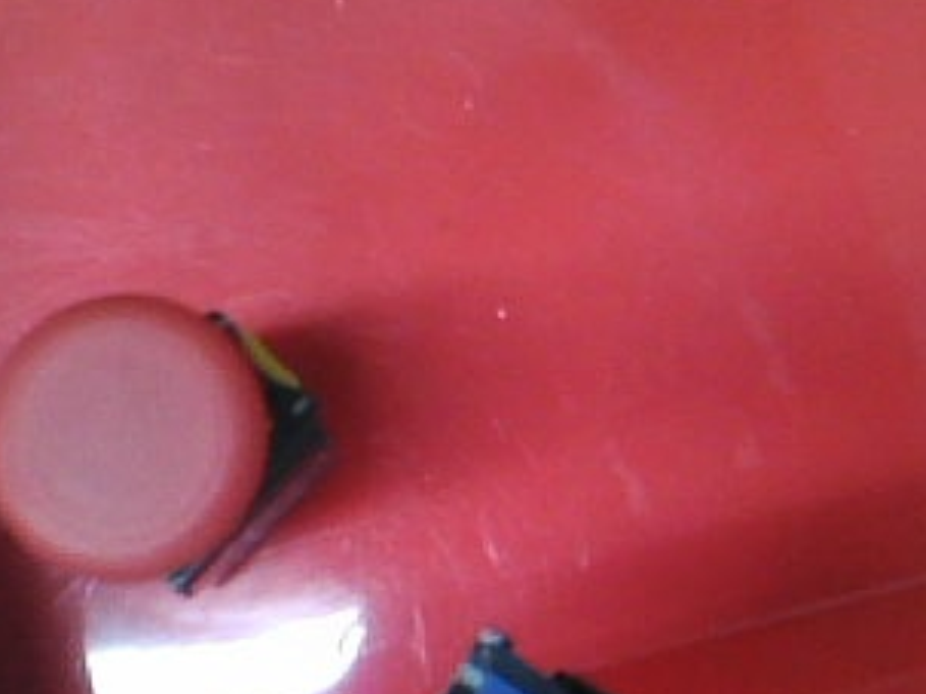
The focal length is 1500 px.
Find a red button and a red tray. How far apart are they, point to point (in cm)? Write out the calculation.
Red button: pixel (126, 426), depth ≈ 19.9 cm
Red tray: pixel (799, 218), depth ≈ 27.0 cm
Difference in the image plane ≈ 11.5 cm
Depth difference = 27.0 − 19.9 = 7.1 cm
Straight-line distance = √(difference in the image plane² + depth difference²) = √(11.5² + 7.1²) = 13.5 cm
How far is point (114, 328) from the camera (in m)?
0.20
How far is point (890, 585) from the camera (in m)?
0.27
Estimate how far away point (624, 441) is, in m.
0.27
